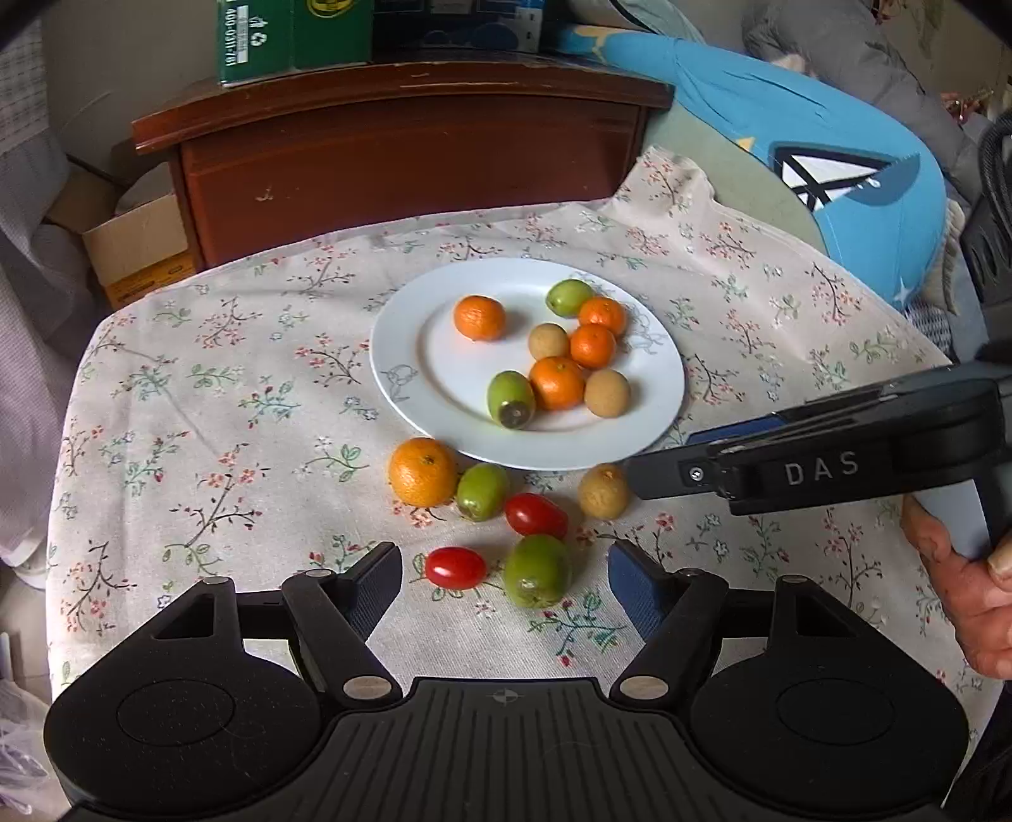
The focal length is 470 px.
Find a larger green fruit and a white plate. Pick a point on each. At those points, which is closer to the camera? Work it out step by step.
Larger green fruit: pixel (538, 570), depth ~ 19.2 cm
White plate: pixel (443, 355), depth ~ 29.8 cm
Depths: 19.2 < 29.8
Closer to the camera: larger green fruit
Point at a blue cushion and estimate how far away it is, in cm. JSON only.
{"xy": [842, 184], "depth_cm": 26.7}
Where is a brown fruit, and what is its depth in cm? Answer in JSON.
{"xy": [603, 490], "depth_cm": 22.3}
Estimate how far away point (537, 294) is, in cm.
35.2
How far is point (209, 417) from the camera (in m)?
0.253
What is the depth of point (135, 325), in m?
0.290
